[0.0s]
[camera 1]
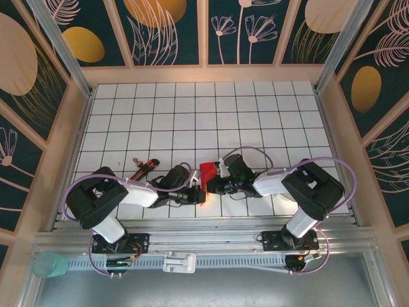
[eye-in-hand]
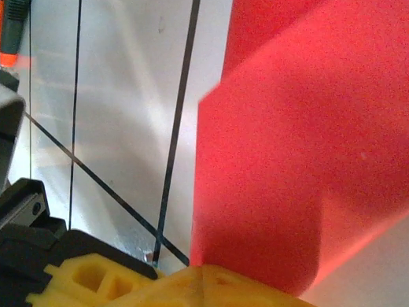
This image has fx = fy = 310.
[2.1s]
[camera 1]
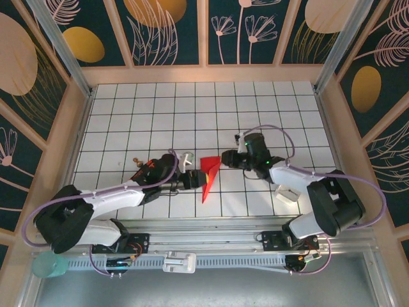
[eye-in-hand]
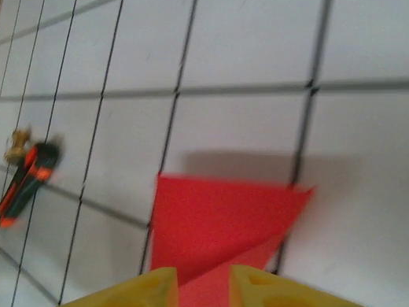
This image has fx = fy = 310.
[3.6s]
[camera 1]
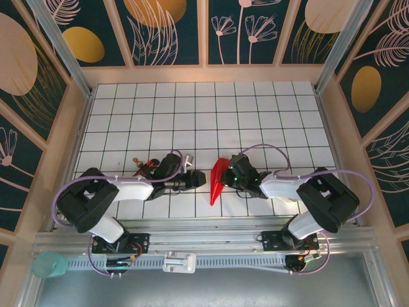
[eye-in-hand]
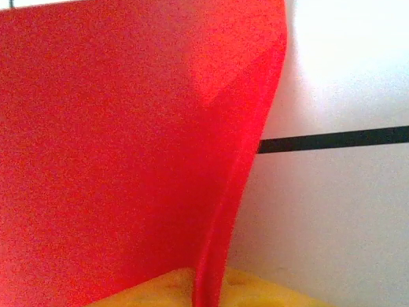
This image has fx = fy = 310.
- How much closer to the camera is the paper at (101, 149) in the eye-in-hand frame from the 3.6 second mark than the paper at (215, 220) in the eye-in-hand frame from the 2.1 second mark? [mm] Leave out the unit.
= 70
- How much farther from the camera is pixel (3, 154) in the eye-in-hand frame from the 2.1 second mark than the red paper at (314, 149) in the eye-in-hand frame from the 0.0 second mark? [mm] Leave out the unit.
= 359
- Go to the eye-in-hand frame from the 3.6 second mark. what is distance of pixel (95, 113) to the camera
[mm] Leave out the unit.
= 104
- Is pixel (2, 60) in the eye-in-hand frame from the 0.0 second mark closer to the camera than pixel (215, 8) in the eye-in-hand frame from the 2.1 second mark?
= no
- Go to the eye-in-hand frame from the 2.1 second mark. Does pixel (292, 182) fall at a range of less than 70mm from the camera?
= no
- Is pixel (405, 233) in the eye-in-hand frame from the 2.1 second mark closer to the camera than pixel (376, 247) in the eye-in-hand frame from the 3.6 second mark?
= no
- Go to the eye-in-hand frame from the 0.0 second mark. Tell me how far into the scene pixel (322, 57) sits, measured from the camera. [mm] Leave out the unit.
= 73
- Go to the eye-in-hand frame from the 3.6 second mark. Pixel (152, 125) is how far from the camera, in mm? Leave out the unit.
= 100
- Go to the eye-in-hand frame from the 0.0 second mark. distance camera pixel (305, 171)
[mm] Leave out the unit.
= 75
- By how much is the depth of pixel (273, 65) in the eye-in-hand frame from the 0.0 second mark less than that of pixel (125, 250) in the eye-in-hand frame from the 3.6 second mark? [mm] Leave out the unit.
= 22
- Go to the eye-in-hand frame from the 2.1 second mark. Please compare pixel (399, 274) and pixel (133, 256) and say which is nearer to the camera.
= pixel (399, 274)
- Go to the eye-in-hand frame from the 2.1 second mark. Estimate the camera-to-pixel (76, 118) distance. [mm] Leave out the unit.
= 315
